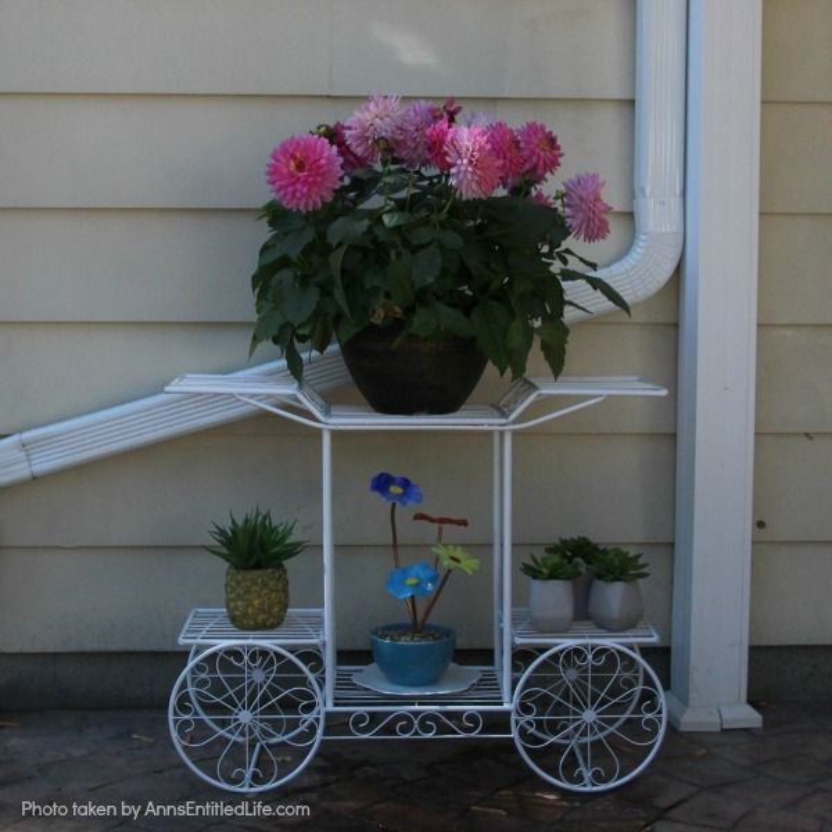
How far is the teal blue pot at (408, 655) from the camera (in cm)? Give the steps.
Edge pixels: (372, 653), (454, 653)
Real size ≈ 18.7 cm
Size in the image = 454 - 372 = 82 px
Focal length ≈ 1390 px
Distance from the camera = focal length × real size / size in the image = 1390 × 18.7 / 82 = 317.0 cm
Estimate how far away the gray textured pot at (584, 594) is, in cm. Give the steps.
Edge pixels: (584, 573), (579, 621)
Real size ≈ 11.2 cm
Size in the image = √((584 - 579)² + (621 - 573)²) = 48 px
Distance from the camera = focal length × real size / size in the image = 1390 × 11.2 / 48 = 324.3 cm
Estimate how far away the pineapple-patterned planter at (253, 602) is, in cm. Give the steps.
Edge pixels: (224, 598), (289, 598)
Real size ≈ 14.8 cm
Size in the image = 289 - 224 = 65 px
Distance from the camera = focal length × real size / size in the image = 1390 × 14.8 / 65 = 316.5 cm
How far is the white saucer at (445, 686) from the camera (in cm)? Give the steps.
Edge pixels: (352, 678), (481, 678)
Real size ≈ 29.5 cm
Size in the image = 481 - 352 = 129 px
Distance from the camera = focal length × real size / size in the image = 1390 × 29.5 / 129 = 317.9 cm
